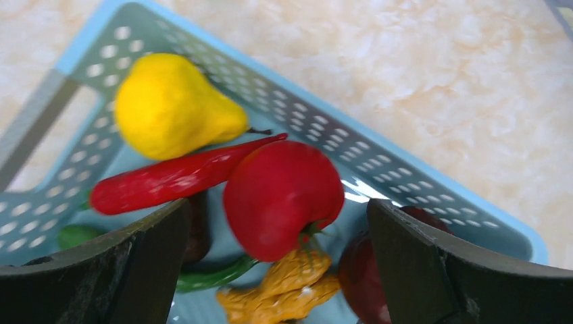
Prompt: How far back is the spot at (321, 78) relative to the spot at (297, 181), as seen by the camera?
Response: 8.7 cm

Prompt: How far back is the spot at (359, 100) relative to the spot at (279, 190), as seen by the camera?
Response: 8.7 cm

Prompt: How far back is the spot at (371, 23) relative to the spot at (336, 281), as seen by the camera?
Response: 3.8 cm

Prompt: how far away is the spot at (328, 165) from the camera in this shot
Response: 18.8 cm

